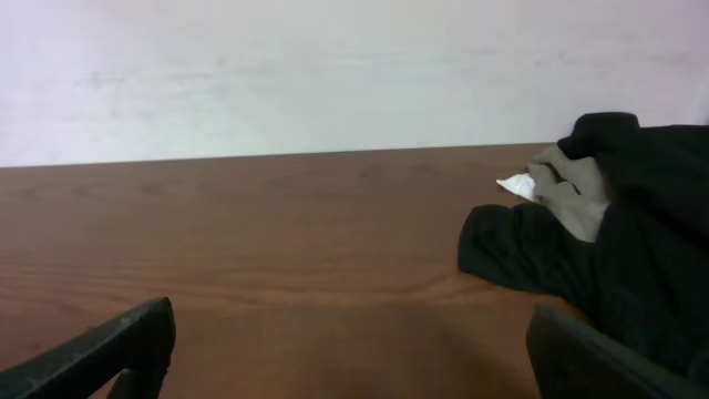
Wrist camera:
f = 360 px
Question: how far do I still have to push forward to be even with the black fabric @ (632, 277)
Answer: approx. 149 millimetres

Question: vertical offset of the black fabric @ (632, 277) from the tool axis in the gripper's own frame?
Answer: 95 millimetres down

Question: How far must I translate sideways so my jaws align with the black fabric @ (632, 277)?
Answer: 211 millimetres right

